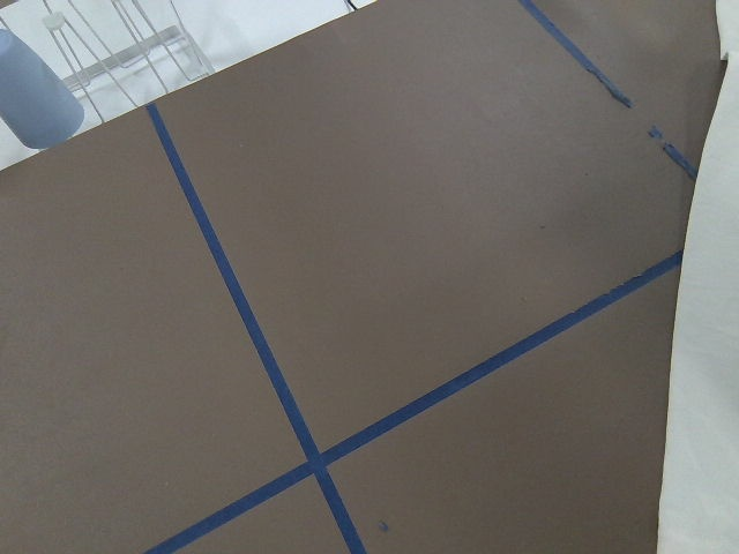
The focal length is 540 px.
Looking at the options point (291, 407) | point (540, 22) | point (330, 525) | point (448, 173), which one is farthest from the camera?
point (540, 22)

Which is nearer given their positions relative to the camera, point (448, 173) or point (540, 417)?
point (540, 417)

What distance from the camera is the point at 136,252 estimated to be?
0.486m

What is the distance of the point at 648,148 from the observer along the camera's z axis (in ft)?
1.602

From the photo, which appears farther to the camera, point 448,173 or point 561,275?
point 448,173

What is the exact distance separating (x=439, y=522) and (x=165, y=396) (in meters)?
0.232

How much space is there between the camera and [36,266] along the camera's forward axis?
19.19 inches

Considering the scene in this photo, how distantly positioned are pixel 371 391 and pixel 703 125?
0.391m

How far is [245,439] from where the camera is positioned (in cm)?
41.2

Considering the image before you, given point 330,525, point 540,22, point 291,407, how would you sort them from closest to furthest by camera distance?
point 330,525 < point 291,407 < point 540,22

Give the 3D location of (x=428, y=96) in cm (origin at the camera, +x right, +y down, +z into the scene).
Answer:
(5.8, -18.2, 53.0)

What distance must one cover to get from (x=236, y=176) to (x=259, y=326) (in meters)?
0.155

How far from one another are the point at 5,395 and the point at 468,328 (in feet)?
1.261

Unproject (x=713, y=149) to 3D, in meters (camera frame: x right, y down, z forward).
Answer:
(0.306, -0.117, 0.477)

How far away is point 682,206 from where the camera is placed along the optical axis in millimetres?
463

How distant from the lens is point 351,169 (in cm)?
50.3

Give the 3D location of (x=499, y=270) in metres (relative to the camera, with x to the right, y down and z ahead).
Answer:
(0.109, -0.008, 0.452)

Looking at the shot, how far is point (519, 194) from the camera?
479 millimetres

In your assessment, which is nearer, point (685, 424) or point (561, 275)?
point (685, 424)

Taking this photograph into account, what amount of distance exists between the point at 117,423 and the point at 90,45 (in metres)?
0.541

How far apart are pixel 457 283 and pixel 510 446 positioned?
0.443 ft

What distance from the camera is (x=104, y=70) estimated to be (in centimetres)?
70.0

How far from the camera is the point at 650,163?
1.582ft
